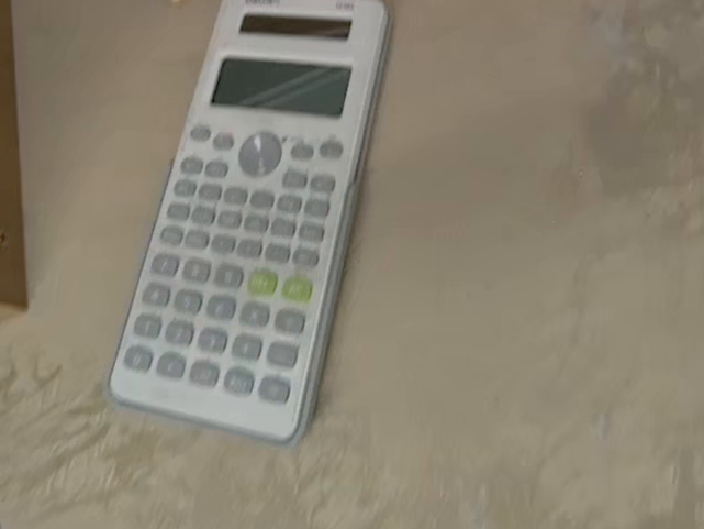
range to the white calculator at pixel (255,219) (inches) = 11.6
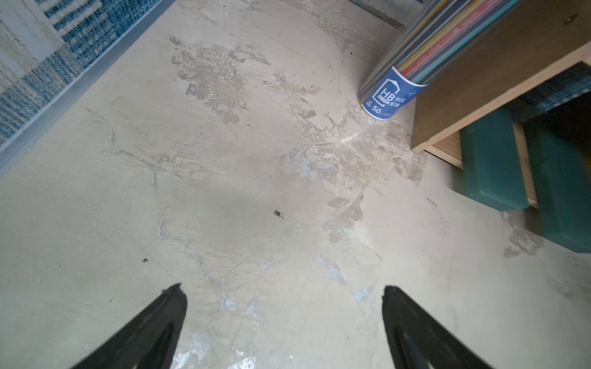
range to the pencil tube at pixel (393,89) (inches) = 10.5
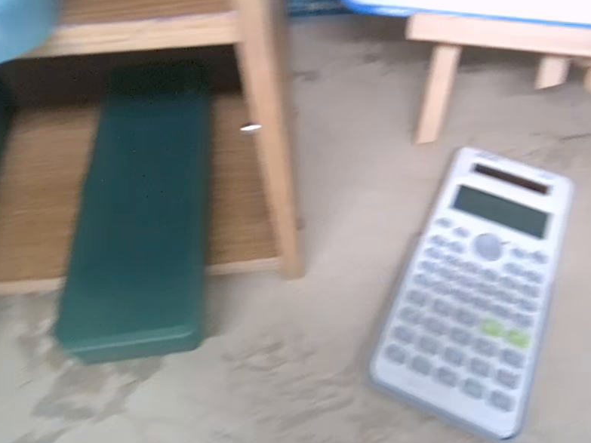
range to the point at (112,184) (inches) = 12.8
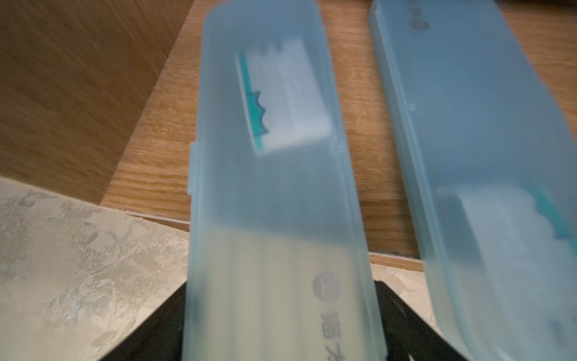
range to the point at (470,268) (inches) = 3.1
